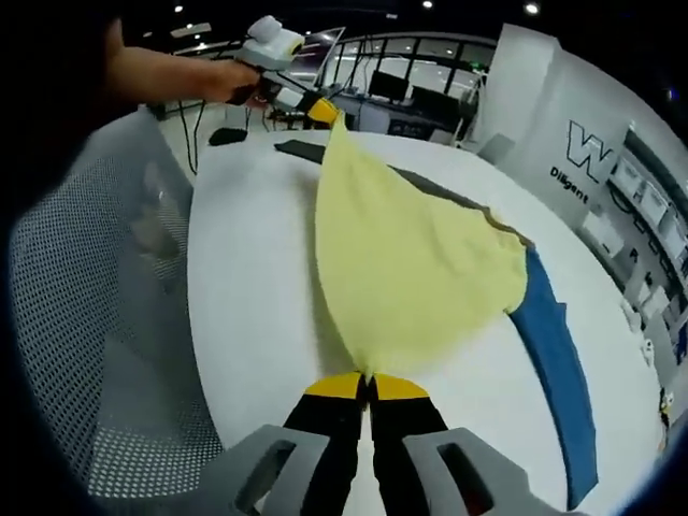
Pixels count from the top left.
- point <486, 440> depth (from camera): 12 cm
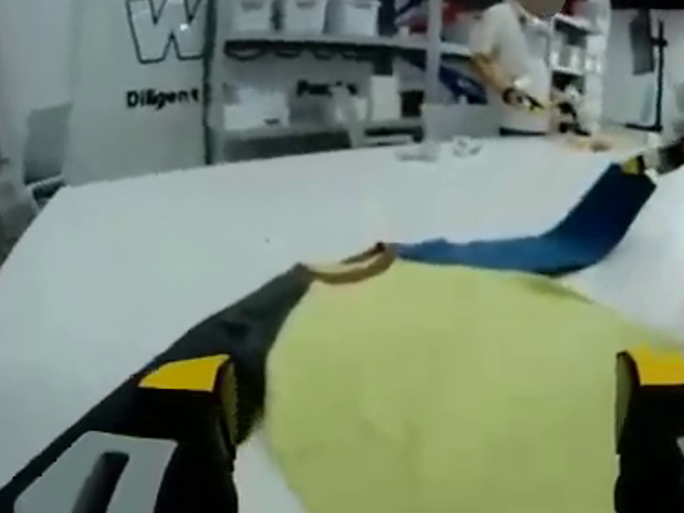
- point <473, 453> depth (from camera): 23 cm
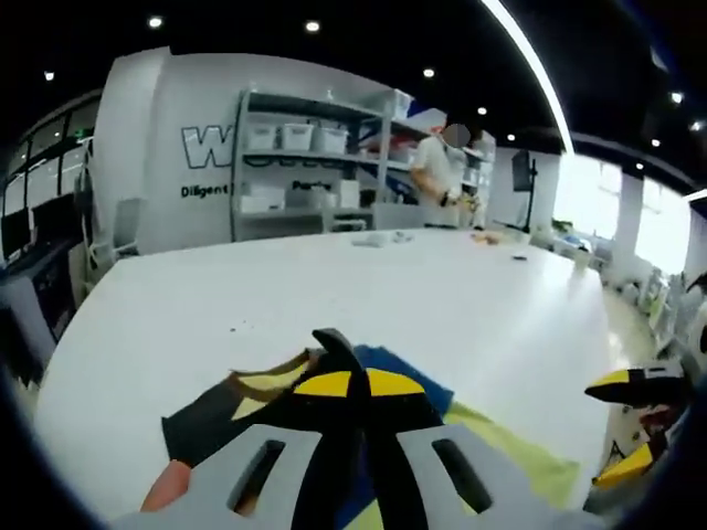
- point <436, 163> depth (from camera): 148 cm
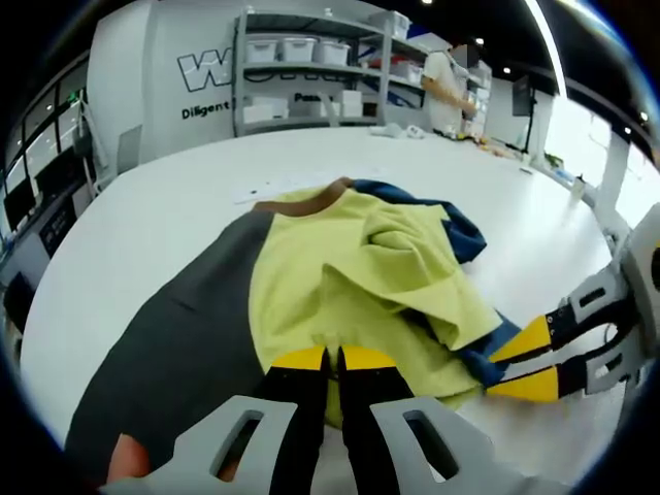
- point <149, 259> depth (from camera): 17 cm
